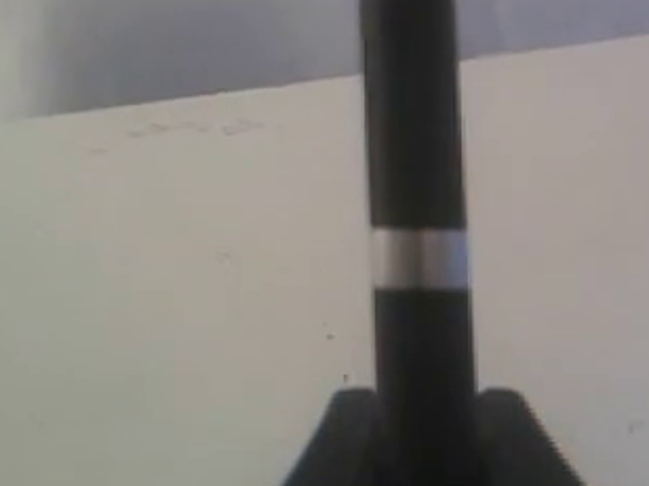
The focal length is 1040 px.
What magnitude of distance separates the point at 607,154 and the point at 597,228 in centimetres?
5.1

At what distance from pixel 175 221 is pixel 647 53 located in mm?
252

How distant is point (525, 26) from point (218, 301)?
278 mm

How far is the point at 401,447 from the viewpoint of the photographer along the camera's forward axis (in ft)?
0.337

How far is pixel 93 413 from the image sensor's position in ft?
1.363

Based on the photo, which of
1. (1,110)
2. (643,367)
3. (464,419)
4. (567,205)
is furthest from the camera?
(1,110)

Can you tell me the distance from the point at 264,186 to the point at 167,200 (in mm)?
48

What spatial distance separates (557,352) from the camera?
15.14 inches

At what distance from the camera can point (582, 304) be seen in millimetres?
400

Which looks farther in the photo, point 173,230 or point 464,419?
point 173,230

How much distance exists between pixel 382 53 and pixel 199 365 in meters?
0.331

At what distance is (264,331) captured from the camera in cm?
42.8

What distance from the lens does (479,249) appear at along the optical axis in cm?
43.6

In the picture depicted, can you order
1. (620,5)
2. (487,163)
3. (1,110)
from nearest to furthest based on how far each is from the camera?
(487,163)
(620,5)
(1,110)

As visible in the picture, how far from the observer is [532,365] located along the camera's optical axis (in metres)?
0.382

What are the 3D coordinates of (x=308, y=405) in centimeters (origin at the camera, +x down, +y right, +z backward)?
(6.1, -0.6, -39.4)

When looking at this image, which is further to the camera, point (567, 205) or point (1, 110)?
point (1, 110)

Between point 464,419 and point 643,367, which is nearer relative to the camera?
point 464,419

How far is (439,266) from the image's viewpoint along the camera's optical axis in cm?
10.2

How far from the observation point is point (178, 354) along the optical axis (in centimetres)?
43.0

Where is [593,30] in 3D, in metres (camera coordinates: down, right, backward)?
(-0.127, 0.160, -0.604)

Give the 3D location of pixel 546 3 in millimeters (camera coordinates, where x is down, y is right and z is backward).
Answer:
(-142, 131, -599)
